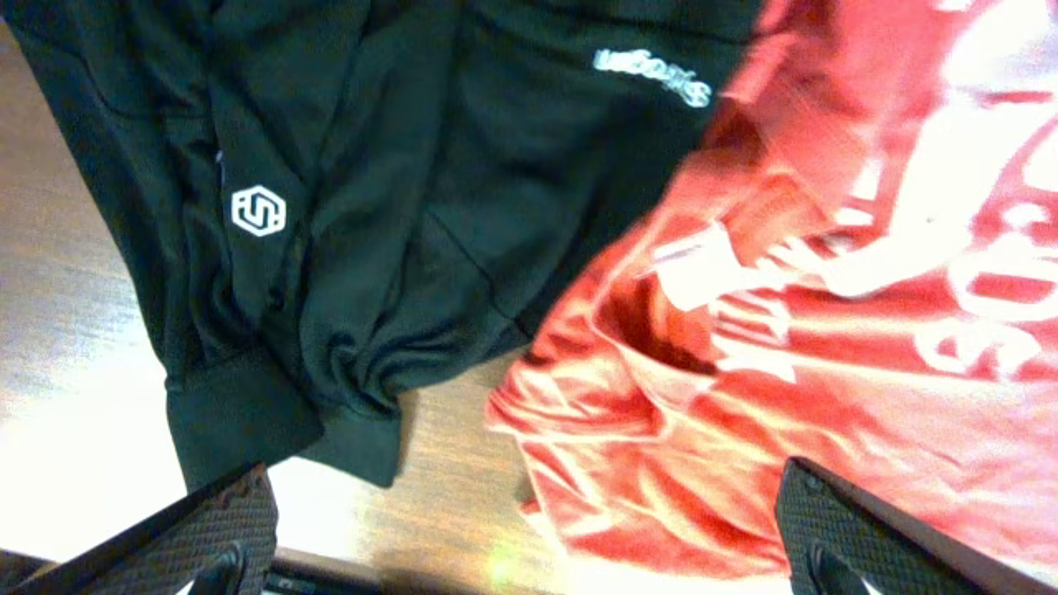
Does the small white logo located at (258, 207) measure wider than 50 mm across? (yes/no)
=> No.
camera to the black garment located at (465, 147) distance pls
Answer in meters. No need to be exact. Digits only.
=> 0.23
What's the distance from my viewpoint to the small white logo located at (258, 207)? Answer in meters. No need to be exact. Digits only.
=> 0.24
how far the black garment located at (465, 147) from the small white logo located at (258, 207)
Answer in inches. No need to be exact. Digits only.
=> 4
